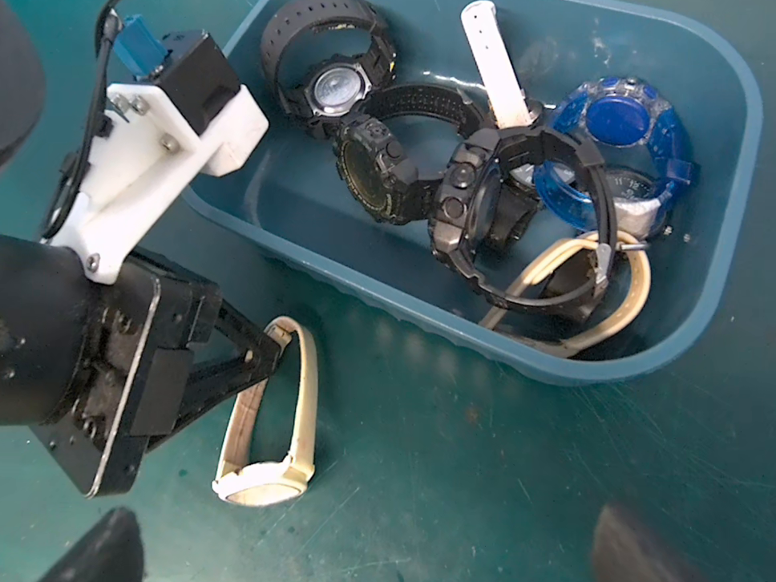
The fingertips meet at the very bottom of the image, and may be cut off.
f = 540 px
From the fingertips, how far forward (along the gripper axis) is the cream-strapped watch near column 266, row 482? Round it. 11 cm
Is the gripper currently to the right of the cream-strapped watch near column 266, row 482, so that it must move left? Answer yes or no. yes
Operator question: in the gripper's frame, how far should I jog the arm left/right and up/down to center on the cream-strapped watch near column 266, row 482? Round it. left: 4 cm, down: 11 cm
